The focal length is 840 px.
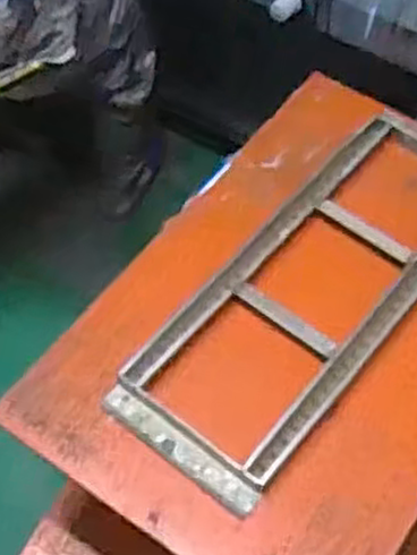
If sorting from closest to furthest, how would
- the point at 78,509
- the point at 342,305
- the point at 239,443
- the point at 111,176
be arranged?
1. the point at 239,443
2. the point at 342,305
3. the point at 78,509
4. the point at 111,176

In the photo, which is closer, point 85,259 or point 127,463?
point 127,463

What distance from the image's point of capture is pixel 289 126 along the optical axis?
116.4 centimetres

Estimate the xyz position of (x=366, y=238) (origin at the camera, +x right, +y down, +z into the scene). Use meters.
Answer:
(0.193, -0.048, 1.015)

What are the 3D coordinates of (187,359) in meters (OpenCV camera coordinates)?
(-0.023, 0.091, 0.938)

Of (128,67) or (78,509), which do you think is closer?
(78,509)

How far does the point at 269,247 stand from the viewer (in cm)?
101.1

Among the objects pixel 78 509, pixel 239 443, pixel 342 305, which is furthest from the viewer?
pixel 78 509

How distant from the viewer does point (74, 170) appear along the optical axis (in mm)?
1713

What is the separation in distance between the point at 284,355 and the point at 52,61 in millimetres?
499

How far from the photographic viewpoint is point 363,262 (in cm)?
99.2

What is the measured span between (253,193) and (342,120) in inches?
7.25

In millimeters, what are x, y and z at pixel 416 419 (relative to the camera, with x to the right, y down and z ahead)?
(224, 153, 895)

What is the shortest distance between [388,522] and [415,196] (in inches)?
17.70

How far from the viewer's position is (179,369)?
93.3cm

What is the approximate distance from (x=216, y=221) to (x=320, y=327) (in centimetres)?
20.9

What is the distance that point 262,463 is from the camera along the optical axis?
2.831 ft

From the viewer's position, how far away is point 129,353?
3.177 ft

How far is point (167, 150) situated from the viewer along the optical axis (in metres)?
1.91

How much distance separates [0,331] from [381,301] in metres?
0.95

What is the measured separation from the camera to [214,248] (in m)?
1.04

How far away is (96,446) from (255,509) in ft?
0.58

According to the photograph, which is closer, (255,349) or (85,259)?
(255,349)
